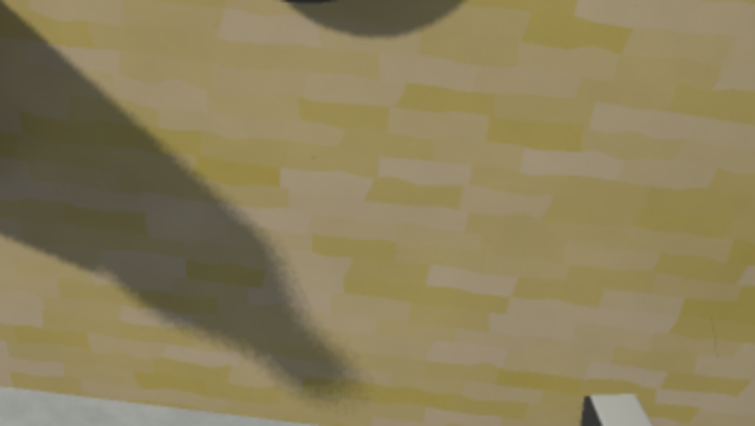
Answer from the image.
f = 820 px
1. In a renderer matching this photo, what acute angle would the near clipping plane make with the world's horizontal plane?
36°
